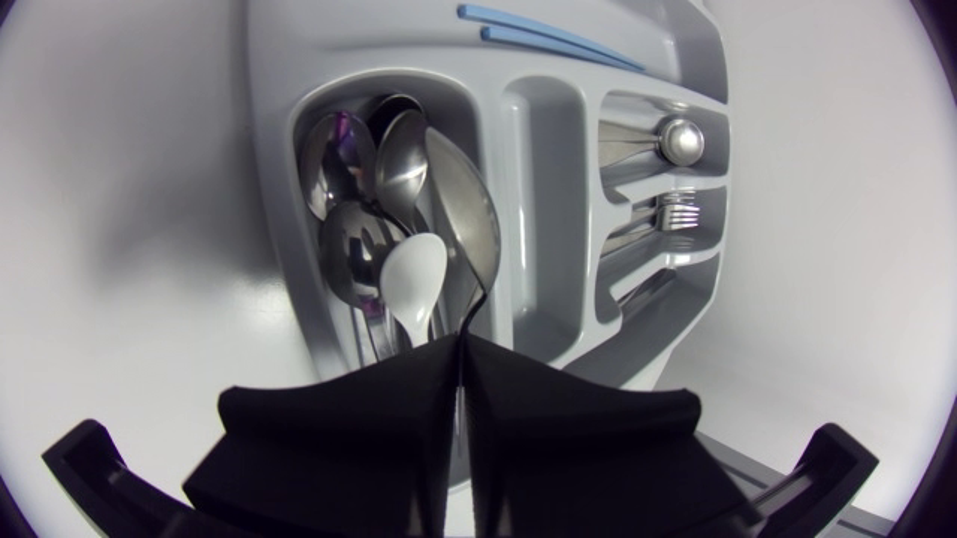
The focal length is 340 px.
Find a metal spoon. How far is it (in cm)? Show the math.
Location: (399, 163)
Opposite edges: (391, 215), (413, 111)
Apparent size = √((413 − 391)² + (215 − 111)²) = 106 px
Physical size ≈ 3.5 cm
Depth = focal length × physical size ÷ apparent size = 340 × 3.5 ÷ 106 = 11.2 cm
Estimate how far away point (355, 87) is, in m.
0.089
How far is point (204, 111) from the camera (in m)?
0.084
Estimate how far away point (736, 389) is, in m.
0.465
